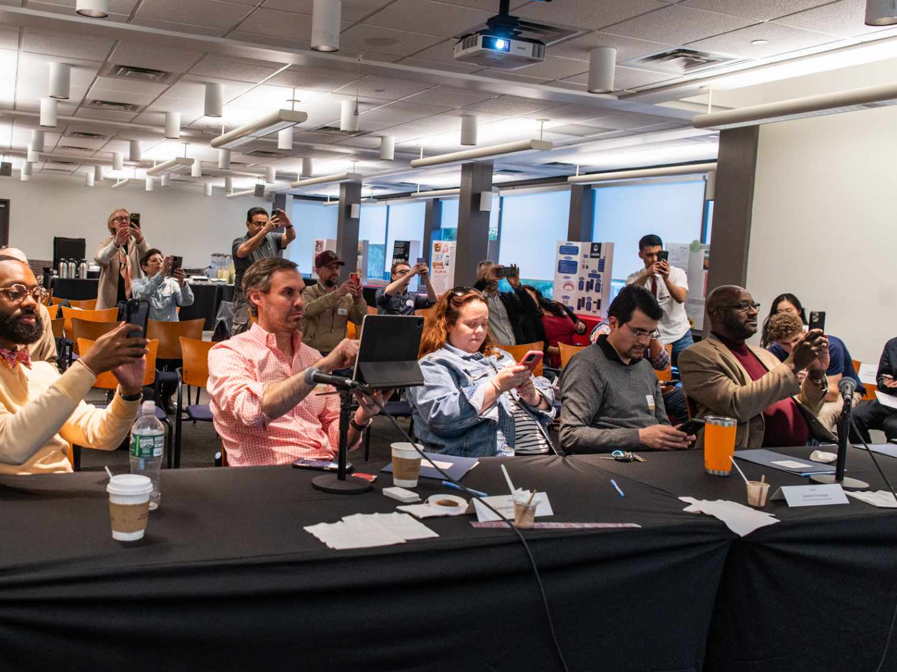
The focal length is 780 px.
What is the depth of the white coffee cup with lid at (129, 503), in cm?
141.3
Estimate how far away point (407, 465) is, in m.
1.92
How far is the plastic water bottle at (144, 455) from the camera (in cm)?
167.7
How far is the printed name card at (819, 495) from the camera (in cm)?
201.8
